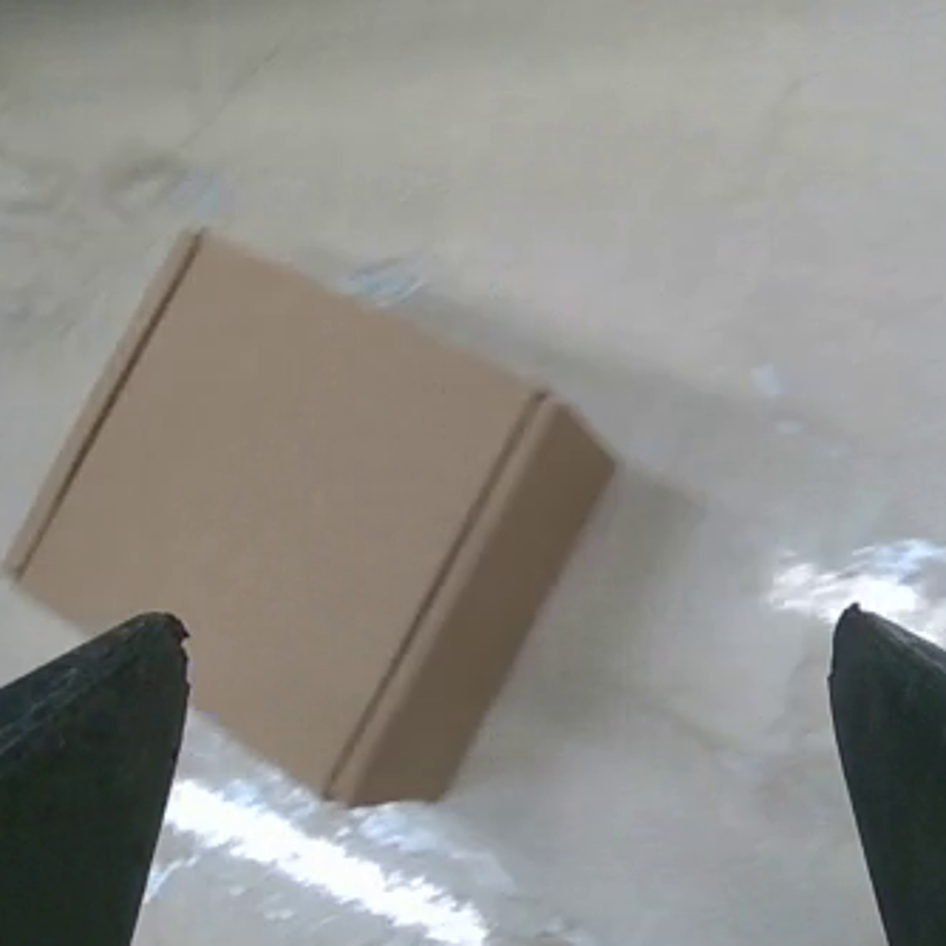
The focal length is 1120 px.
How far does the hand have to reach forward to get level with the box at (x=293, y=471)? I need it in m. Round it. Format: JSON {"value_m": 0.09}
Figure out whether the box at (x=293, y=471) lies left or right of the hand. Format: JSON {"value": "left"}
